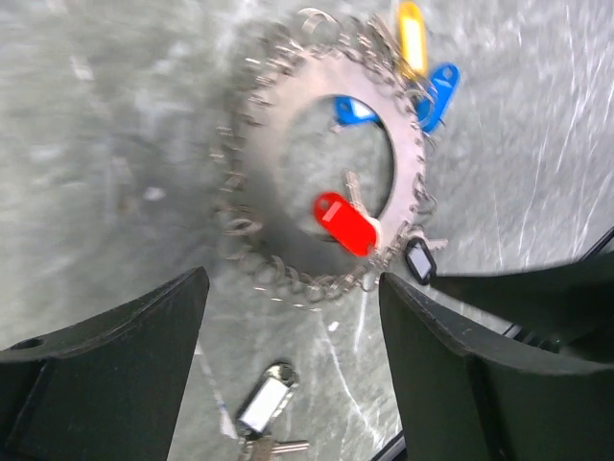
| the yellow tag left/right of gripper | right |
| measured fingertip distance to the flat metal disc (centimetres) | 7.1 |
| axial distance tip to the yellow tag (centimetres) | 17.5 |
